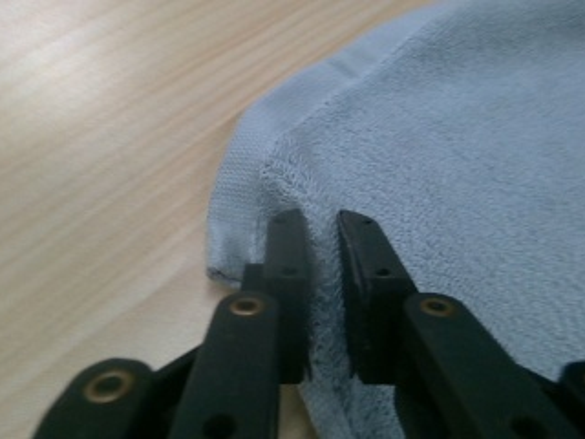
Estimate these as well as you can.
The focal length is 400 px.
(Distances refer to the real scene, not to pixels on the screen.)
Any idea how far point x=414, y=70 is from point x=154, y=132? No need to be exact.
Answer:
Best guess: 0.10 m.
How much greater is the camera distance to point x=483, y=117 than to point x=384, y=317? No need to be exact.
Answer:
Point x=483, y=117 is farther by 0.08 m.
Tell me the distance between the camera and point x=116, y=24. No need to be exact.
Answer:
I'd estimate 0.16 m.
